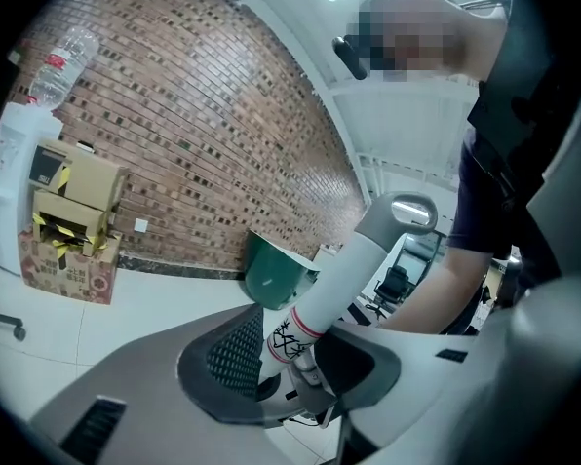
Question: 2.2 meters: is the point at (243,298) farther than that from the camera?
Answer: No.

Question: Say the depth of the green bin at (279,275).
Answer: 1.33 meters from the camera.

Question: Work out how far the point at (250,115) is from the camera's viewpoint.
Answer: About 1.05 meters.

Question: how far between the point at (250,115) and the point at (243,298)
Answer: Around 1.80 meters.

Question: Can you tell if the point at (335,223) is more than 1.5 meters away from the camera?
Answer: Yes.

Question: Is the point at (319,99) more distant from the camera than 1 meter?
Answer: Yes.

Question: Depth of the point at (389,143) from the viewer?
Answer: About 2.11 meters.

